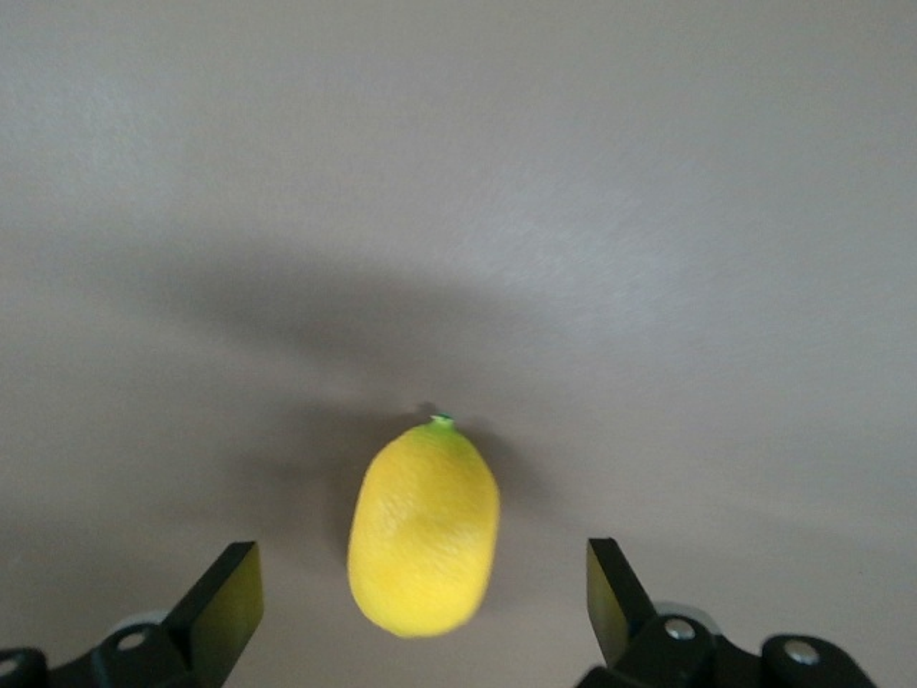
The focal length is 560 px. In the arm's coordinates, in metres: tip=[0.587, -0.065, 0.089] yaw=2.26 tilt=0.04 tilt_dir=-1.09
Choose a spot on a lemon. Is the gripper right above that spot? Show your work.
Lemon: at (424, 529)
Where the gripper would land: (438, 483)
Error right in the image ≈ -0.005 m
Error up in the image ≈ -0.015 m
Image right, in the arm's axes = (cos(yaw), sin(yaw)) = (cos(2.26), sin(2.26)) = (-0.636, 0.772)
Image up, in the arm's axes = (-sin(yaw), cos(yaw)) = (-0.772, -0.636)
Move = error right · image right + error up · image up = -0.005 · (-0.636, 0.772) + (-0.015) · (-0.772, -0.636) = (0.015, 0.006) m
New position = tip + move = (0.587, -0.065) + (0.015, 0.006) = (0.602, -0.059) m
Length of the move = √(0.015² + 0.006²) = 0.016 m
Lined up (within 0.02 m)? 0.016 < 0.02, so yes
